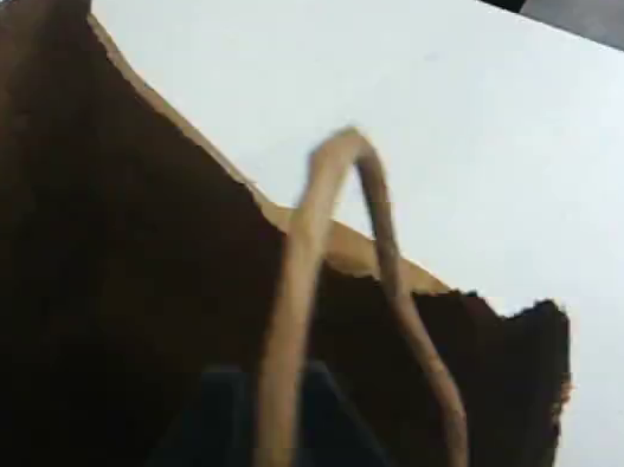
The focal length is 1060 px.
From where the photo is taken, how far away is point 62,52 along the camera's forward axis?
289mm

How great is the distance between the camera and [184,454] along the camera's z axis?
94mm

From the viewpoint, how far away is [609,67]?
2.376 ft

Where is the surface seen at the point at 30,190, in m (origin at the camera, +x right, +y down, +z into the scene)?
(-0.083, -0.013, 0.310)

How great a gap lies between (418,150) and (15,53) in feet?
1.268

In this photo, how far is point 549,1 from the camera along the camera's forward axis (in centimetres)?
217.5

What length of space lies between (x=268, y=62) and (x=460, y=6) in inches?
6.19

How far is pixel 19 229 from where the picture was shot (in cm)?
31.5

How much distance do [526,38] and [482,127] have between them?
10.4 cm

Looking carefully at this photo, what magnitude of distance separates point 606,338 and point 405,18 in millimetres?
277

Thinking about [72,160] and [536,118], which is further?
[536,118]

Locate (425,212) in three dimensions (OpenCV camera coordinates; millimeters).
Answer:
(64, -12, 608)

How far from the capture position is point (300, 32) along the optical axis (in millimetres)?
705

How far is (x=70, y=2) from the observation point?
11.13 inches

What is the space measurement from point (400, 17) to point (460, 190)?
0.167m

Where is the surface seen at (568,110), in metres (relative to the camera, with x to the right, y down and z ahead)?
(0.163, -0.079, 0.689)

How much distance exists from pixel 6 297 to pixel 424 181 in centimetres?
34.4

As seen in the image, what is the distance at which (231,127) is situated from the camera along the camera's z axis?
0.634 metres

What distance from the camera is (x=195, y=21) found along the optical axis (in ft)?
2.287
